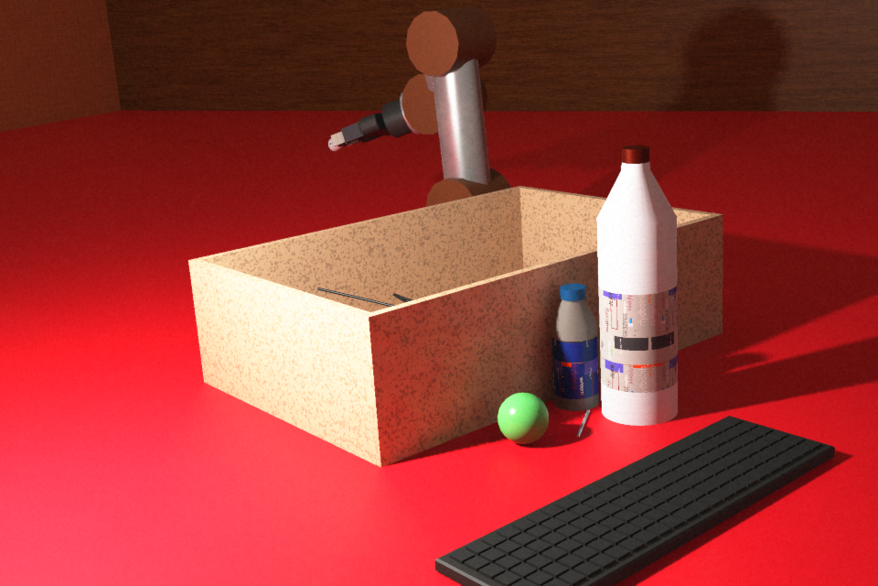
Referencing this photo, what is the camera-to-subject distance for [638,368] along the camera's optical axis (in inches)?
49.06

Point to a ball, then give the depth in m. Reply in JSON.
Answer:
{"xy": [523, 417], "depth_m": 1.206}

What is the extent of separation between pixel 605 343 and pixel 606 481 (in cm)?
21.4

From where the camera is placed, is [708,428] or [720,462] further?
[708,428]

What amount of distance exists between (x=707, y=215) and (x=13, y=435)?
946 millimetres

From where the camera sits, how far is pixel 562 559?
95.4cm

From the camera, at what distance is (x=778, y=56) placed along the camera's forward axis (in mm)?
3717

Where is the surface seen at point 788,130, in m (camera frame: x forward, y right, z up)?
(3.339, 1.052, 0.488)

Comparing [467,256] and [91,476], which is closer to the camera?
[91,476]

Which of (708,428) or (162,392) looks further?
(162,392)

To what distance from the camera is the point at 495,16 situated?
4192 mm

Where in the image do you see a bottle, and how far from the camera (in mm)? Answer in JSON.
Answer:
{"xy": [637, 297], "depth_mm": 1224}

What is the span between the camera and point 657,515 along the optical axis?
1.019m

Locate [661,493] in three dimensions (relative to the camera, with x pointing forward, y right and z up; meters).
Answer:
(1.063, 0.213, -0.191)

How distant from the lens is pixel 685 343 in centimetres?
151.0

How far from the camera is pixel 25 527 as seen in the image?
111.5cm

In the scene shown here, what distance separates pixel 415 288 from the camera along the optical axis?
5.562 ft

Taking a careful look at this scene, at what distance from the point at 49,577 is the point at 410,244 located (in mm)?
801

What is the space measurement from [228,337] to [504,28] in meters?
3.009
